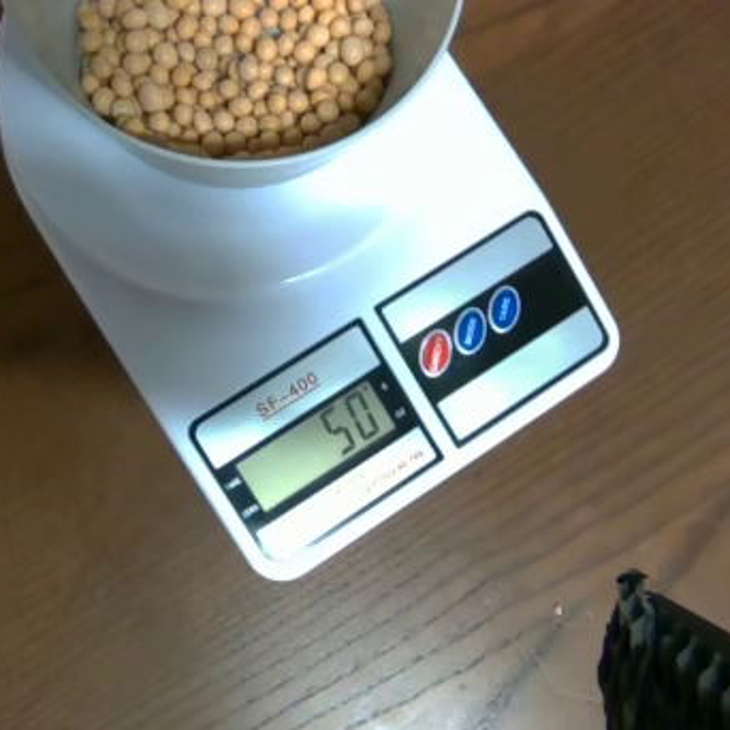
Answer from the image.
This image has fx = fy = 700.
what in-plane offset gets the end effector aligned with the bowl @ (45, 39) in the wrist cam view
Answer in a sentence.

That's 6.2 cm left and 7.4 cm up.

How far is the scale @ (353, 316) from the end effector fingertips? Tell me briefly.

Close to 14.6 cm.

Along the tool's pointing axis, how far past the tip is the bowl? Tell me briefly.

13.0 cm ahead.

